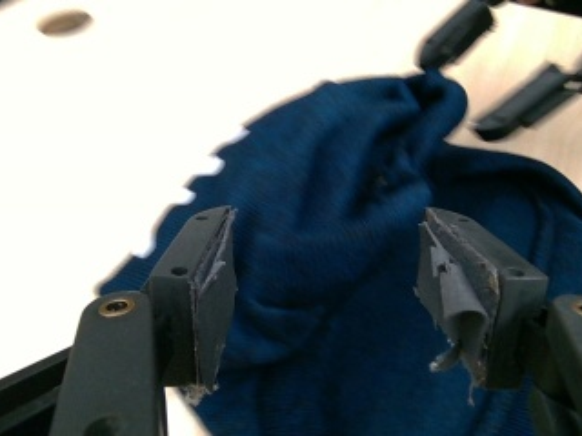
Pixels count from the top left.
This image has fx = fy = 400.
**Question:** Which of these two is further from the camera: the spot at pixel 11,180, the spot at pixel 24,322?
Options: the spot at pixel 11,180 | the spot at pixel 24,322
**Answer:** the spot at pixel 11,180

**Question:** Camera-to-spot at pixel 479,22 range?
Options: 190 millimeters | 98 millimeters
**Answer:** 190 millimeters

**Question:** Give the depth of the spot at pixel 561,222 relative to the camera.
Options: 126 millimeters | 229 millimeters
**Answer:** 229 millimeters

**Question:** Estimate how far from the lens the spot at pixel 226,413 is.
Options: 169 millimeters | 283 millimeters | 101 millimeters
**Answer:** 169 millimeters

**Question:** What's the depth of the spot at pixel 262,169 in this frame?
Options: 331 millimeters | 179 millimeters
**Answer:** 179 millimeters

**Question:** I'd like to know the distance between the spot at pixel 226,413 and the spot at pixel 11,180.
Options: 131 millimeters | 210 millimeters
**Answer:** 210 millimeters

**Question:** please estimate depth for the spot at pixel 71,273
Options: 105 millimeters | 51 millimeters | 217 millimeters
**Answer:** 217 millimeters

